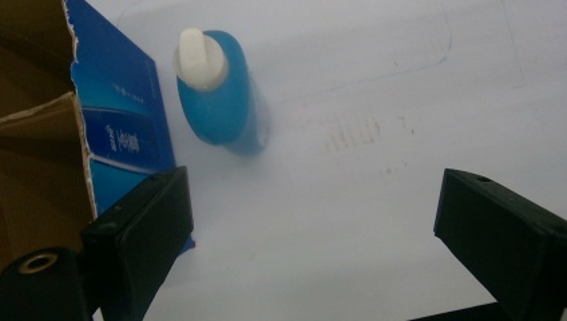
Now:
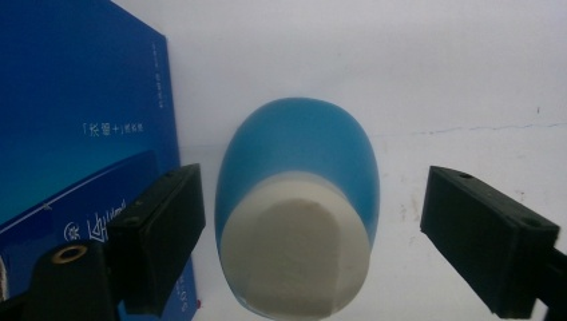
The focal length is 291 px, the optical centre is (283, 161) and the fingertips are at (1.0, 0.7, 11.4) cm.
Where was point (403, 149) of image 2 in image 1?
[316, 101]
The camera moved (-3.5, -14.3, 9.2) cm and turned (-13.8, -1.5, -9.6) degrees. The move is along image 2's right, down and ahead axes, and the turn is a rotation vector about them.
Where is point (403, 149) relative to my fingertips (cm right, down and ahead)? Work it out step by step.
Same point in image 1: (316, 101)
Lens distortion: small
With the camera's turn undone = (316, 101) rotated by (13.8, 1.5, 9.6) degrees = (343, 30)
Shift in y = 30 − 149 = -119 px
Pixels from centre = 30 − 161 = -131 px
Depth = (focal length × move down − pixels from centre × move ahead) ÷ shift = (291 × (-14.3) − (-131) × 9.2) ÷ (-119) = (-4161.3 − (-1205.2)) ÷ (-119) = -2956.1 ÷ (-119) = 24.8 cm
Right of the camera = (x − centre x) × depth ÷ focal length = (403 − 283) × 24.8 ÷ 291 = 10.2 cm
Down from the camera = (y − centre y) × depth ÷ focal length = (149 − 161) × 24.8 ÷ 291 = -1.0 cm
Offset = (right, down, depth) − fingertips = (10.2, -1.0, 24.8) − (1.0, 0.7, 11.4) = (9.2, -1.7, 13.4) cm
Would closing now pinch that exact spot? no
